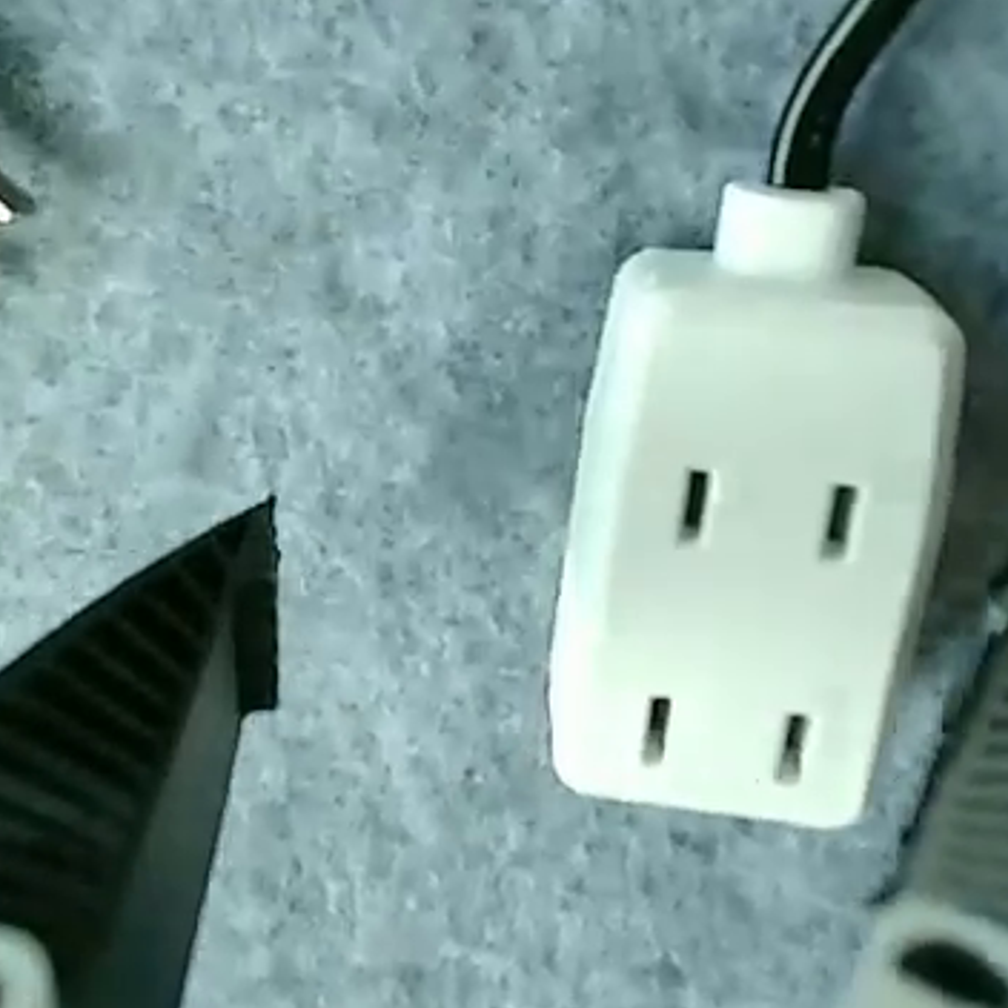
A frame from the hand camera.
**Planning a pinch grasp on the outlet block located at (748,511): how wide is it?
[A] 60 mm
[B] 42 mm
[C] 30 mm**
[C] 30 mm

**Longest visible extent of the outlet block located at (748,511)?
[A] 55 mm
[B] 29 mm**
[A] 55 mm

